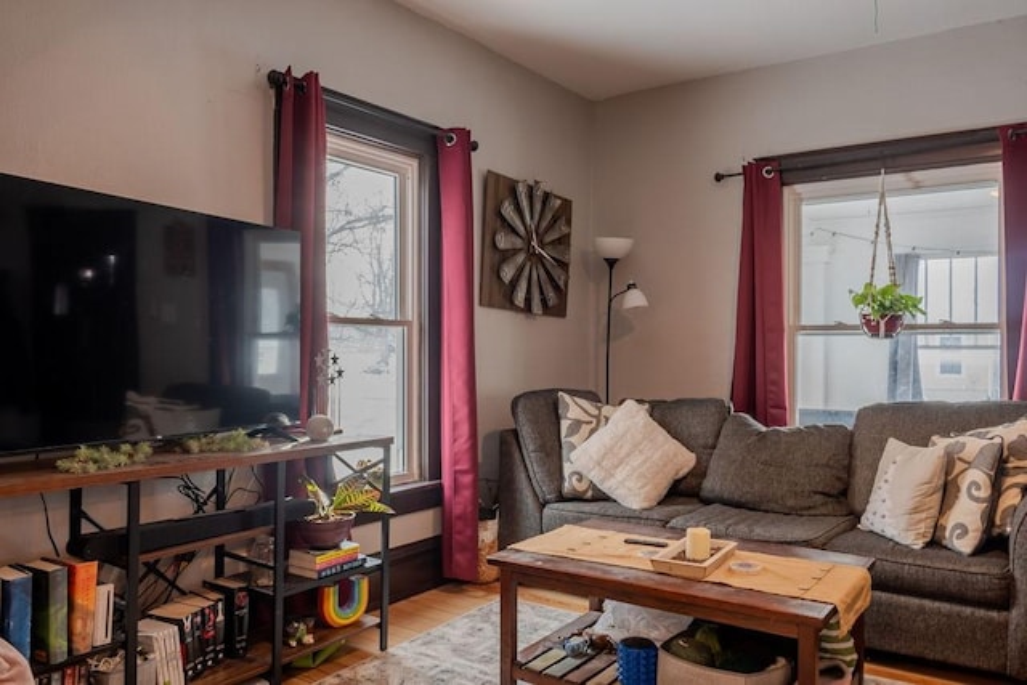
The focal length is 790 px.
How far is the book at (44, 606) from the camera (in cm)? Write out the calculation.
Opposite edges: (42, 559), (55, 664)
Real size ≈ 27.6 cm
Apparent size = √((55 − 42)² + (664 − 559)²) = 106 px
Distance from the camera = focal length × real size ÷ apparent size = 790 × 27.6 ÷ 106 = 205.7 cm
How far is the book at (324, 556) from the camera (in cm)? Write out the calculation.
Opposite edges: (288, 561), (360, 551)
Real size ≈ 25.9 cm
Apparent size = √((360 − 288)² + (561 − 551)²) = 73 px
Distance from the camera = focal length × real size ÷ apparent size = 790 × 25.9 ÷ 73 = 280.3 cm
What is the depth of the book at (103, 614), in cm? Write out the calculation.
Opposite edges: (106, 583), (101, 646)
Real size ≈ 17.3 cm
Apparent size = √((106 − 101)² + (646 − 583)²) = 63 px
Distance from the camera = focal length × real size ÷ apparent size = 790 × 17.3 ÷ 63 = 216.9 cm
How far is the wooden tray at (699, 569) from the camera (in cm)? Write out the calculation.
Opposite edges: (651, 557), (727, 560)
Real size ≈ 22.0 cm
Apparent size = √((727 − 651)² + (560 − 557)²) = 76 px
Distance from the camera = focal length × real size ÷ apparent size = 790 × 22.0 ÷ 76 = 228.7 cm
